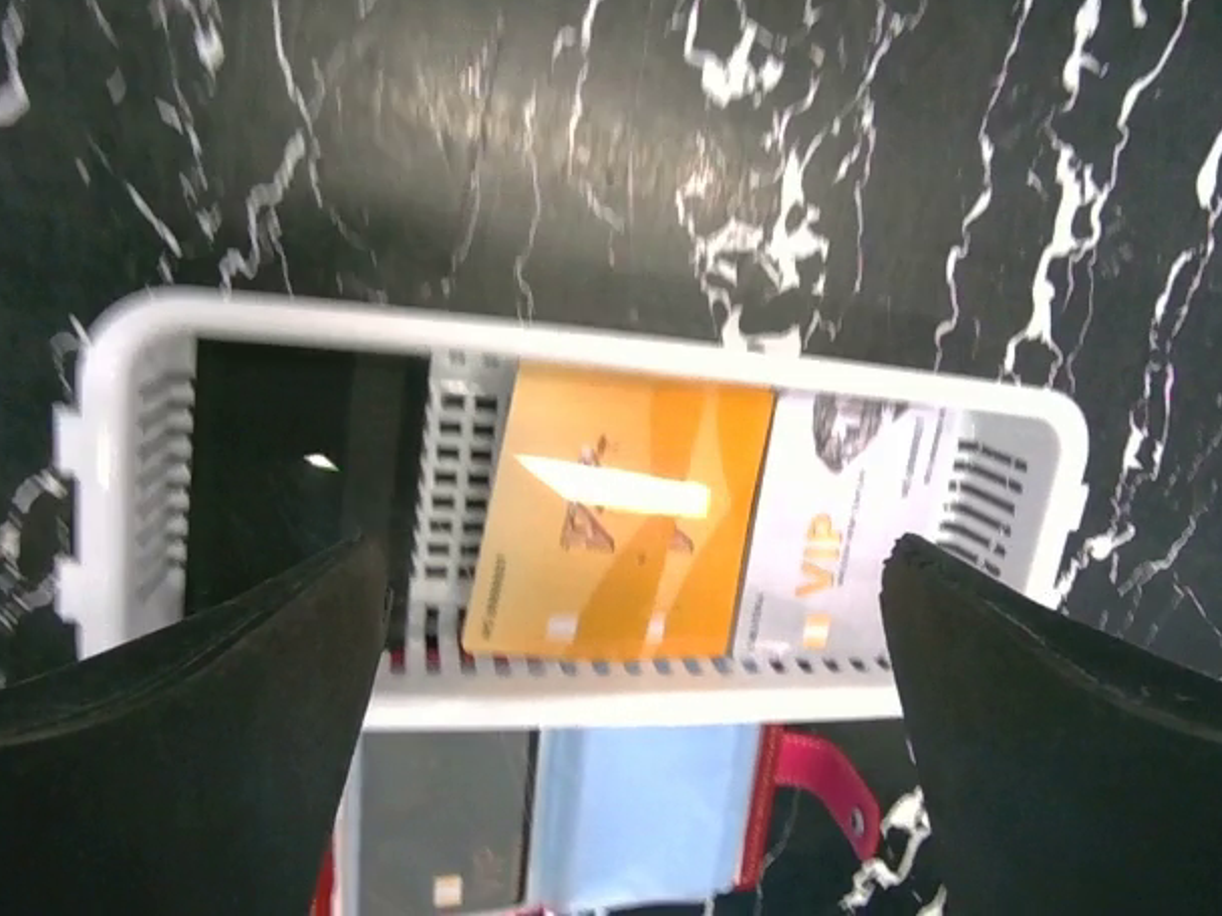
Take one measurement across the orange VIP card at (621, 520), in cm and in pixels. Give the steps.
True size ≈ 7.7 cm
Edge pixels: (492, 497), (746, 543)
Size in the image = √((746 − 492)² + (543 − 497)²) = 258 px
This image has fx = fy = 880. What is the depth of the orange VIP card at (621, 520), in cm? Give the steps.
Depth = focal length × true size / size in the image = 880 × 7.7 / 258 = 26.3 cm
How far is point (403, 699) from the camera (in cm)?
22.7
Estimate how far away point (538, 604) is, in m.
0.248
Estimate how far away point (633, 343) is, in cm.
21.9
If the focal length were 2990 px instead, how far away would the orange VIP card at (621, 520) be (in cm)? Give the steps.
Depth = focal length × true size / size in the image = 2990 × 7.7 / 258 = 89.2 cm
